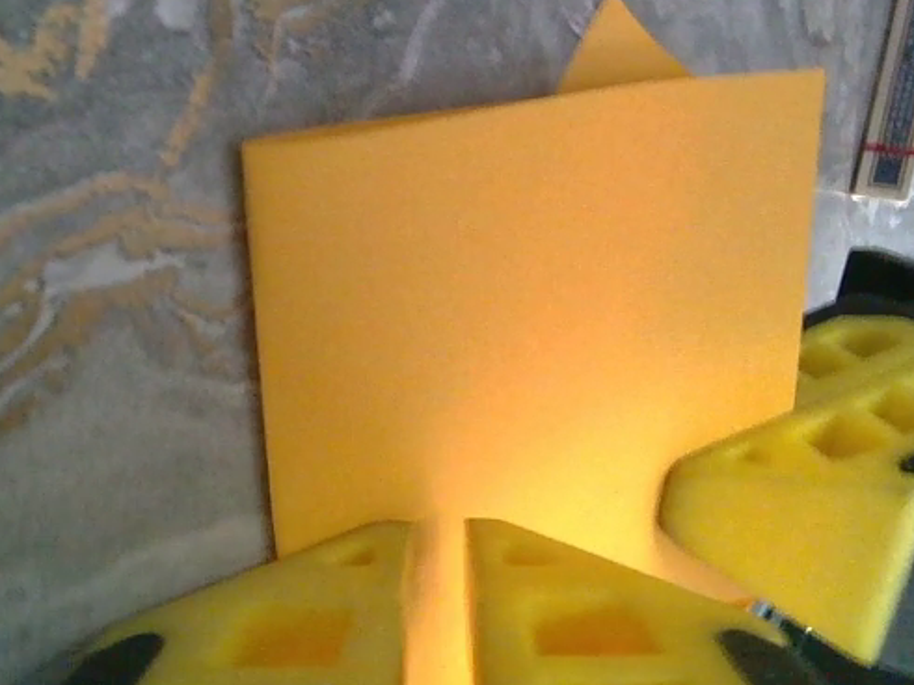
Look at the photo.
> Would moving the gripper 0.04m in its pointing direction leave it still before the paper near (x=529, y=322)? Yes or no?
No.
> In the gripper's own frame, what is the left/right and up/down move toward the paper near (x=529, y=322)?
Right: 0.012m; up: 0.027m.
